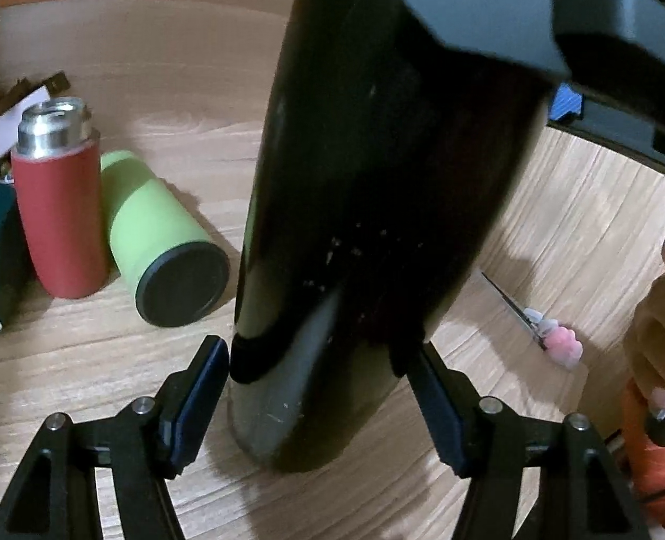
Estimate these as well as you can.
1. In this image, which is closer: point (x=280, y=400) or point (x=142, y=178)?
The nearer one is point (x=280, y=400).
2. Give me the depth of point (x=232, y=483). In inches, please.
Somewhere near 5.2 inches.
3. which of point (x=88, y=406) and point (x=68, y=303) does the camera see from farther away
My answer is point (x=68, y=303).
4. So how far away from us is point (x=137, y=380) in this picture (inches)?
Maybe 6.1 inches.
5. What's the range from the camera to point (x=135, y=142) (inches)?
Maybe 12.4 inches.
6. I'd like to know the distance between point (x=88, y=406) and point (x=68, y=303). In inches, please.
My estimate is 3.3 inches.
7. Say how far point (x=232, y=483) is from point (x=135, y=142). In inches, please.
About 14.5 inches apart.
